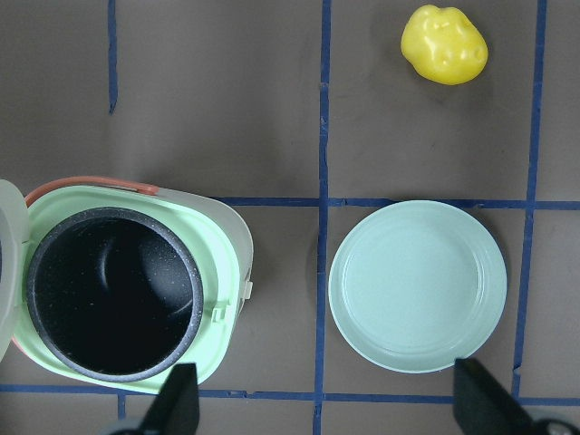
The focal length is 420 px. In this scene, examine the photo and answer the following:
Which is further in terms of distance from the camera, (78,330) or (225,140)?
(225,140)

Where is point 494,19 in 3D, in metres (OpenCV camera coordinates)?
(0.220, -0.216, 0.461)

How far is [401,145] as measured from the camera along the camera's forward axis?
18.90 inches

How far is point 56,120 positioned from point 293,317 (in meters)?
0.363

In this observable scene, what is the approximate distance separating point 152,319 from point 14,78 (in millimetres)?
328

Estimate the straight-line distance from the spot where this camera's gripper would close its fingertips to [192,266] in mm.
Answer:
179

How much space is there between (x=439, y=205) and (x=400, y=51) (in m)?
0.178

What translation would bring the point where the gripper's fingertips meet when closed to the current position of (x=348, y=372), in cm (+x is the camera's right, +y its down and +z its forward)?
(5.4, 13.3, 35.1)

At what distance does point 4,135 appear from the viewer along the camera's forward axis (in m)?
0.493

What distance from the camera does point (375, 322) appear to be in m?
0.491

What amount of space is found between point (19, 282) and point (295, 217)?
27.8 centimetres

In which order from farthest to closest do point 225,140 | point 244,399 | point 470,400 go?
point 244,399, point 225,140, point 470,400

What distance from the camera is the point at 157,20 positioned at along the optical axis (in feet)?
1.556

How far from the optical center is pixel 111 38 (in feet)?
1.568

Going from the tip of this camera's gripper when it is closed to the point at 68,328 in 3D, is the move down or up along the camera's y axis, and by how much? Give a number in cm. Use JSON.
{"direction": "down", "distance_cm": 3.5}

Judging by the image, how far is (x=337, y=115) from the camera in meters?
0.479

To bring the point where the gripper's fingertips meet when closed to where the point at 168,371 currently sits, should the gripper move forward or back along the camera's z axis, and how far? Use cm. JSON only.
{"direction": "forward", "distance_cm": 17.1}

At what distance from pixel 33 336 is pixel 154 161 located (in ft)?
0.747

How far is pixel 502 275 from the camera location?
1.556 ft

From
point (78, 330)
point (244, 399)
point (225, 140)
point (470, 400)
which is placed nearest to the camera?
point (470, 400)

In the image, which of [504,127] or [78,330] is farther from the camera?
[504,127]

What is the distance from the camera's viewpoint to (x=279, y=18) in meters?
0.470

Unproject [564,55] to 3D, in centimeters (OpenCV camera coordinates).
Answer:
(29.9, -17.7, 46.3)

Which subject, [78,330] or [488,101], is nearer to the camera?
[78,330]

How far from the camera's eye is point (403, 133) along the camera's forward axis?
0.479m

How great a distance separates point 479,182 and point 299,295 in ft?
0.814

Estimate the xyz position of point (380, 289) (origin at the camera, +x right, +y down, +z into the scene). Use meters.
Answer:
(0.099, 0.087, 0.488)
